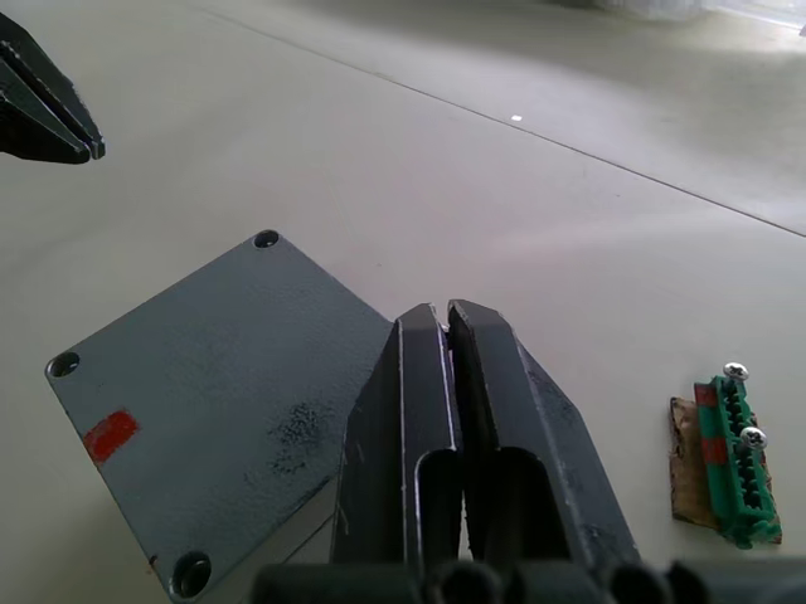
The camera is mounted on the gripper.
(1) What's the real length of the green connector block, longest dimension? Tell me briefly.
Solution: Maybe 4.8 centimeters.
